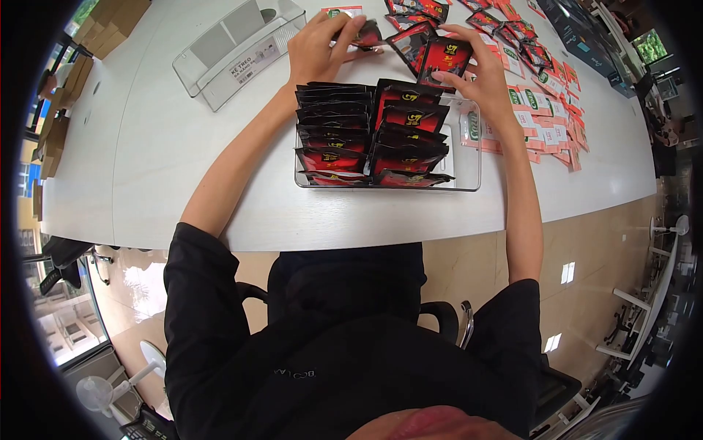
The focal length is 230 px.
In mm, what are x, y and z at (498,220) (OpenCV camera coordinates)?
(214, 25, 309)

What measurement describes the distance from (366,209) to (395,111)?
13.2cm

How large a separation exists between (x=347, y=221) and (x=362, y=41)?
241mm

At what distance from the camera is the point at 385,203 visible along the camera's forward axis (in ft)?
0.968

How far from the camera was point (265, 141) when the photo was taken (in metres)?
0.257

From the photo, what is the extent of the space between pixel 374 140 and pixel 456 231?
0.185m

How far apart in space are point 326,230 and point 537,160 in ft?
1.250

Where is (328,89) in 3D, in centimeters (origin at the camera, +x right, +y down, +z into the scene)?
(-3.3, -11.2, 19.7)

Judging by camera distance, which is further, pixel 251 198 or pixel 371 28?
pixel 251 198

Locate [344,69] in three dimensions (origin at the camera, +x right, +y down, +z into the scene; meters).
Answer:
(-0.028, -0.209, 0.306)

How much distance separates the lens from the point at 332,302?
444 mm

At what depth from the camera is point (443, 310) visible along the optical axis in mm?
495

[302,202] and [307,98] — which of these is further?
[302,202]

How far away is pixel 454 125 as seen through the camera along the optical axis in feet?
0.994

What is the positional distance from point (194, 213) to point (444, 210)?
334mm

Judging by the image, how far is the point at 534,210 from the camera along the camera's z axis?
26.1 cm

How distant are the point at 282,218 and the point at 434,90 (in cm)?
24.1

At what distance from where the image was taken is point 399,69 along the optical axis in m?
0.304

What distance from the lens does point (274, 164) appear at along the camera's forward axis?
0.282 m

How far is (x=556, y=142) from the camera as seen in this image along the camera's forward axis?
29.9 cm
